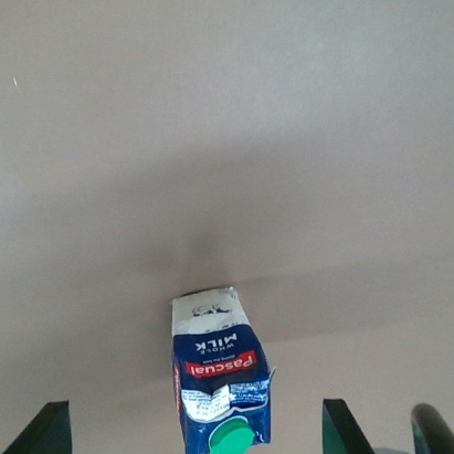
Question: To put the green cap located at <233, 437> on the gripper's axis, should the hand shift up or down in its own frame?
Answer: down

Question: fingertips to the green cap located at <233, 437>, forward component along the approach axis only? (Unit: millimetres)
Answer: 141mm

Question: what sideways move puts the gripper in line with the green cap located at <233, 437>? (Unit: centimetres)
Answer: right 1.9cm

